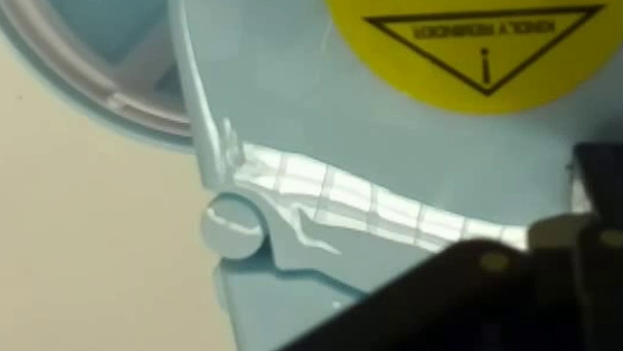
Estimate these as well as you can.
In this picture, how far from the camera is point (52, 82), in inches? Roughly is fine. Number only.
9

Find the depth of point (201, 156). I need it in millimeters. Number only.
196

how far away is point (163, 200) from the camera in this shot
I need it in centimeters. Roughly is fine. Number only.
46

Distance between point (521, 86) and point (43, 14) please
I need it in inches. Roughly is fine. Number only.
5

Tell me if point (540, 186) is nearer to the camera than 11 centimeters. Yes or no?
No

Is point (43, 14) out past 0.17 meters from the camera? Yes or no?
Yes

